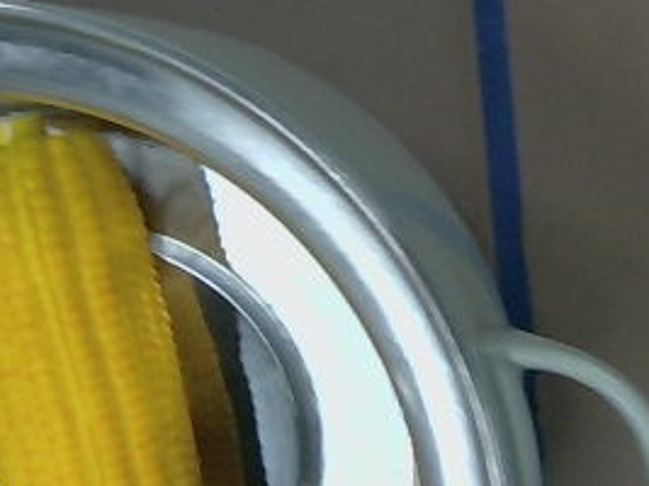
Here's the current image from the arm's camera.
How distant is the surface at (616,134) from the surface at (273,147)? About 15.1 cm, straight-line.
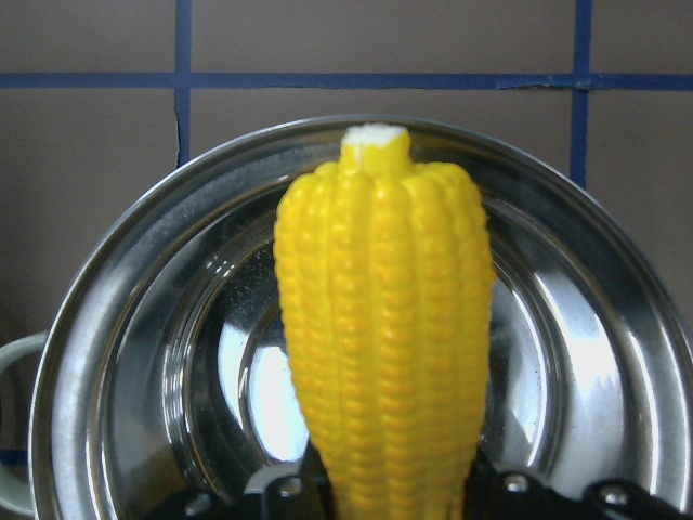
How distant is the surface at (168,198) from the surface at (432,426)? About 12.3 cm, straight-line.
